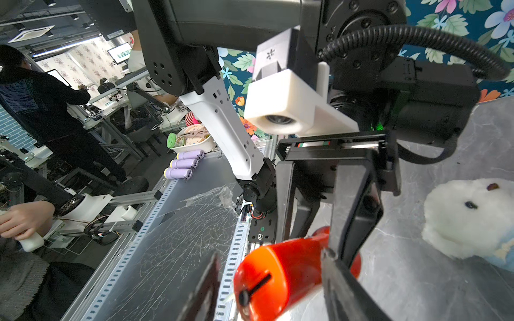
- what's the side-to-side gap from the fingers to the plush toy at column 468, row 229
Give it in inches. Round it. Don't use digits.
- Right by eleven inches
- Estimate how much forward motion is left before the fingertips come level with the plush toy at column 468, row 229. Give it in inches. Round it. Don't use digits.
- Five inches
